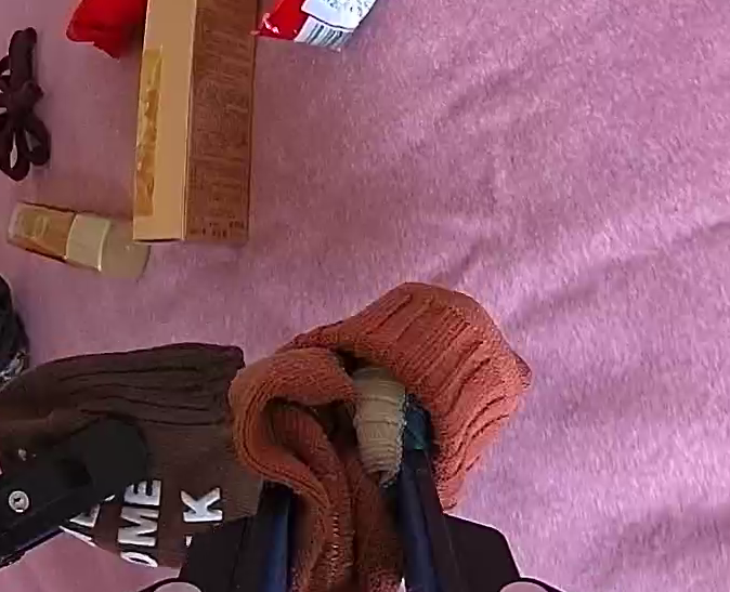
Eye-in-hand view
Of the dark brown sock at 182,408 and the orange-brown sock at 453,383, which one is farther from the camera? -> dark brown sock
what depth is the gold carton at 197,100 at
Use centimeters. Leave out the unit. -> 24.9
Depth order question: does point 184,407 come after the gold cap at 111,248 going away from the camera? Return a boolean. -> False
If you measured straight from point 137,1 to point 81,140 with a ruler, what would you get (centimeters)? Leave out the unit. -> 10.0
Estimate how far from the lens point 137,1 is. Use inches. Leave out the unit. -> 11.2
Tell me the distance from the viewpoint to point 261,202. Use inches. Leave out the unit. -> 10.5
